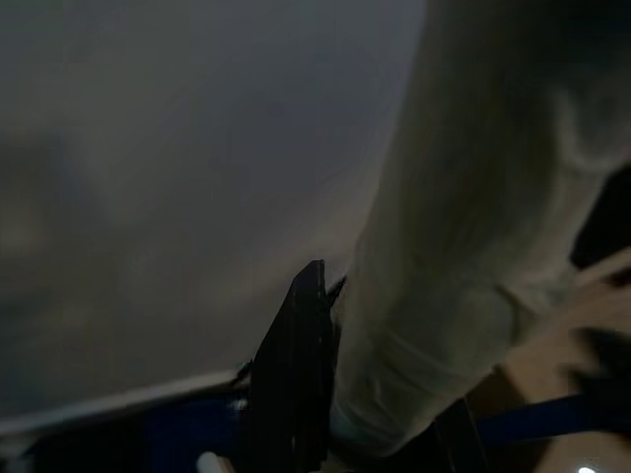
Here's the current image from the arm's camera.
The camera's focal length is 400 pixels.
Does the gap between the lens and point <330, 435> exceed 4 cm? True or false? True.
